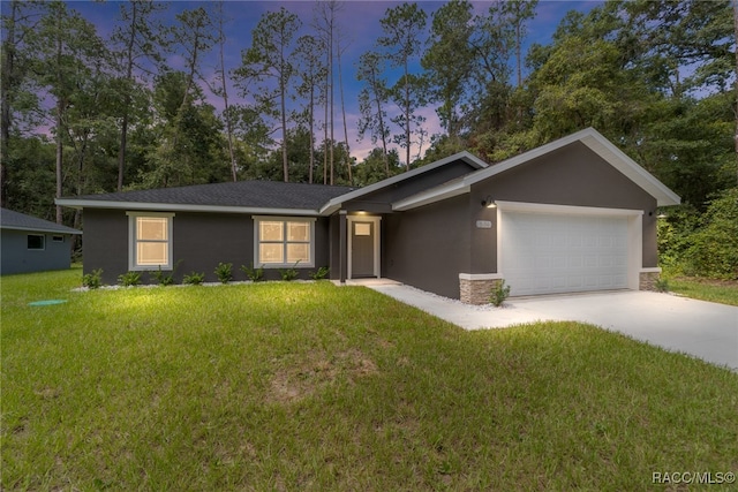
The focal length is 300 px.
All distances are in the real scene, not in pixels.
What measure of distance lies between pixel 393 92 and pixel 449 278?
61.0 feet

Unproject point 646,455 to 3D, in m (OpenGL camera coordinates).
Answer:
(1.92, -1.45, -2.09)

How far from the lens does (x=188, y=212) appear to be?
29.9ft

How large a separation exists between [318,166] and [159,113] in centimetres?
1130

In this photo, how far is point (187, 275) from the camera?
9.08 metres

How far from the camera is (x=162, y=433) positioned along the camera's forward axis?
7.51ft

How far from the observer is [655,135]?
12.5 metres

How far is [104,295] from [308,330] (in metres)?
5.74

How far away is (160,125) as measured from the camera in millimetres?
21062

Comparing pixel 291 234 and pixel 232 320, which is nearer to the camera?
pixel 232 320

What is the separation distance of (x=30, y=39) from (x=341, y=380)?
27.3 meters

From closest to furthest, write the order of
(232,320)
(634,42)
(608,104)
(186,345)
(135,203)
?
(186,345) < (232,320) < (135,203) < (608,104) < (634,42)

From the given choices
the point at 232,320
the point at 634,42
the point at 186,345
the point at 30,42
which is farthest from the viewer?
the point at 30,42

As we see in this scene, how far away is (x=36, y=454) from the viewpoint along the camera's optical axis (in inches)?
83.0

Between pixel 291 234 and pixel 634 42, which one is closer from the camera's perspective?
pixel 291 234

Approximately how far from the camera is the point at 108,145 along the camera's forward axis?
2128 cm

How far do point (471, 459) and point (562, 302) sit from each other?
5.91m

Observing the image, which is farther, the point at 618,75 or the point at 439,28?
the point at 439,28

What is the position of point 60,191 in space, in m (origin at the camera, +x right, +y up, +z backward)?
(-19.05, 3.35, -18.61)

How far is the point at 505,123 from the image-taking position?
18438mm

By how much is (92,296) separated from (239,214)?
4.10 metres

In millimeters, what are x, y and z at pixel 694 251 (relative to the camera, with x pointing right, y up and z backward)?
(11478, -203, -10617)

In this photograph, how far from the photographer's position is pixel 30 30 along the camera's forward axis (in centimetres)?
1725
